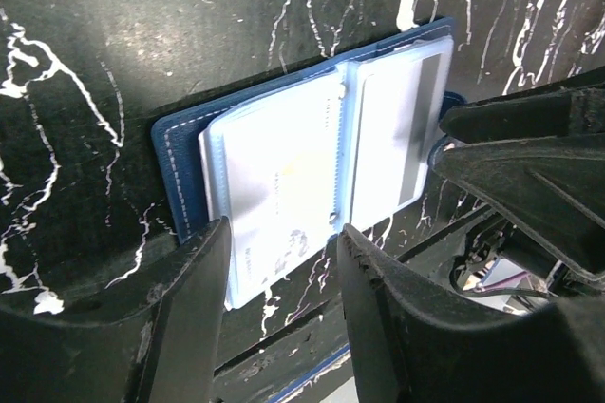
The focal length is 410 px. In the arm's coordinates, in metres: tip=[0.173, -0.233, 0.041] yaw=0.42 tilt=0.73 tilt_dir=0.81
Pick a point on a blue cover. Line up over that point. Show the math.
Blue cover: pixel (178, 127)
Spot straight below the gripper: (254, 206)
Gap right in the picture ≈ -0.022 m
Gap up in the picture ≈ 0.039 m
Picture right, in the arm's axes = (cos(yaw), sin(yaw)) = (cos(0.42), sin(0.42)) = (0.913, 0.408)
Picture up, in the arm's axes = (-sin(yaw), cos(yaw)) = (-0.408, 0.913)
Move = gap right × picture right + gap up × picture up = -0.022 × (0.913, 0.408) + 0.039 × (-0.408, 0.913) = (-0.036, 0.027) m
Target = tip + move = (0.173, -0.233) + (-0.036, 0.027) = (0.137, -0.206) m
Length of the move = √((-0.036)² + 0.027²) = 0.045 m
Lined up before the move (within 0.02 m)? 0.045 ≥ 0.02, so no
